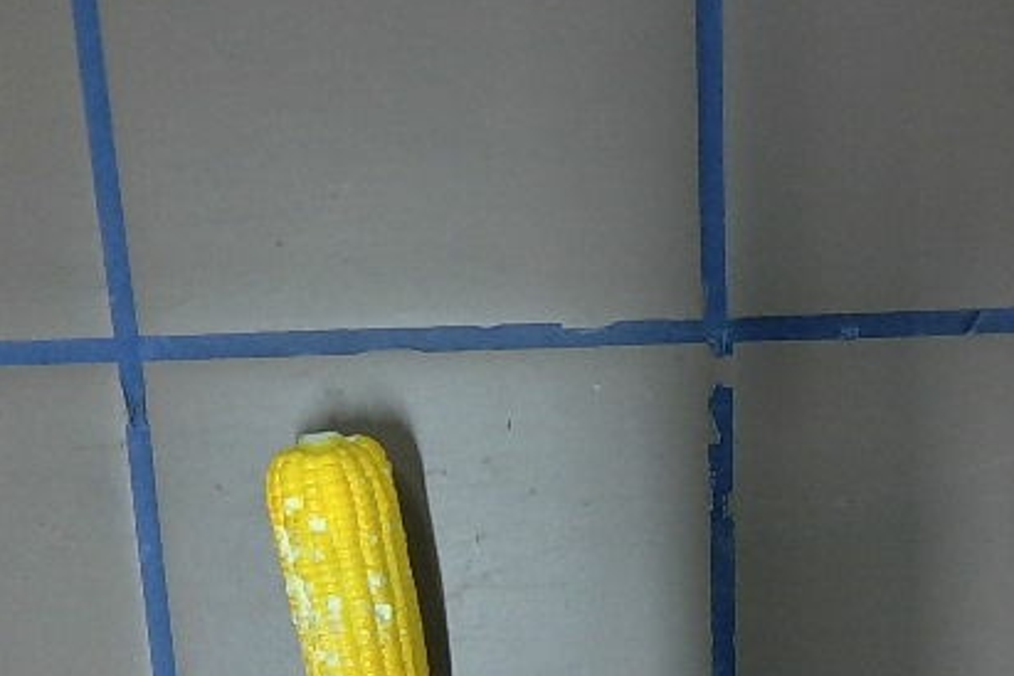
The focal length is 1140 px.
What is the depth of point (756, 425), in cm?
46.7
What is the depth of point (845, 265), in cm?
45.4
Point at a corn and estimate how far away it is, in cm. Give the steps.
Pixel: (326, 484)
Edge pixels: (305, 662), (423, 636)
Size in pixels = √((423 − 305)² + (662 − 636)²) = 121 px
Real size ≈ 4.6 cm
Depth = focal length × real size ÷ size in pixels = 1140 × 4.6 ÷ 121 = 43.3 cm
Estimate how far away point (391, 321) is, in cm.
45.9
